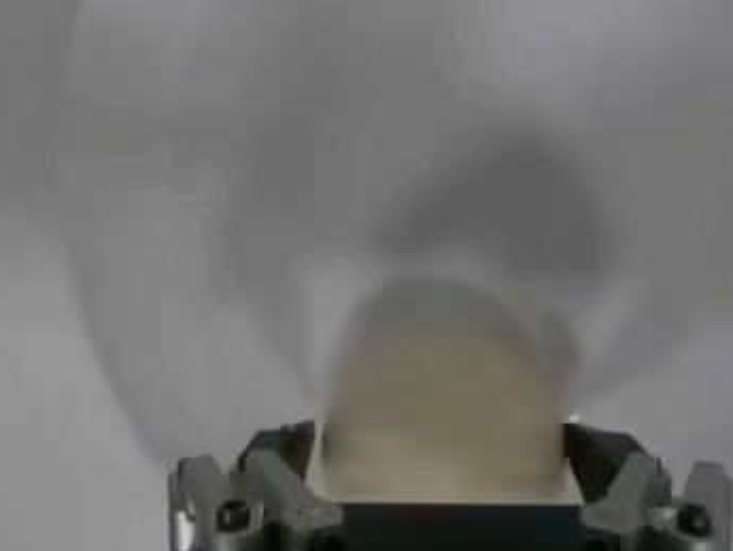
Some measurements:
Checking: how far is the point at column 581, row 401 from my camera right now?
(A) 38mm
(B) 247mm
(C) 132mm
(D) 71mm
(B) 247mm
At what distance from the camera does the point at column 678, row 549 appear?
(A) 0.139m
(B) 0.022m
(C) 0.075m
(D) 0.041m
(A) 0.139m
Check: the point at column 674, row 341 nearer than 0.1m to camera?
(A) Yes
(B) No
(B) No
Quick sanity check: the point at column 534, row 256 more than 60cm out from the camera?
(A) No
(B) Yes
(A) No
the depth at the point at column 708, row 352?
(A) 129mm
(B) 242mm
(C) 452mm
(B) 242mm
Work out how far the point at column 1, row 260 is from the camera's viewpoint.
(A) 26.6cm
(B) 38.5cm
(A) 26.6cm
